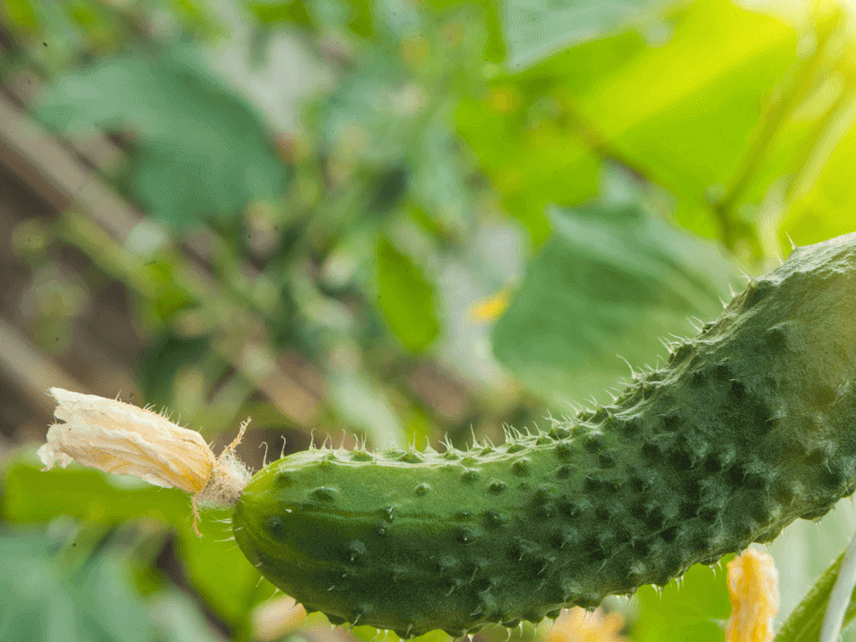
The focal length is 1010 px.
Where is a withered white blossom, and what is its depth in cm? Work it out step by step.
Location: (140, 448)
Edges: (54, 417), (246, 482)
Size in the image = √((246 − 54)² + (482 − 417)²) = 203 px
Real size ≈ 2.8 cm
Distance from the camera = focal length × real size / size in the image = 1010 × 2.8 / 203 = 13.9 cm
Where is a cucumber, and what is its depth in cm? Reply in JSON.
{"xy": [627, 459], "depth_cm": 15.2}
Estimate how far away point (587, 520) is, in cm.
14.9
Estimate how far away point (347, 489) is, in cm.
14.7
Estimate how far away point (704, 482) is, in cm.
14.8
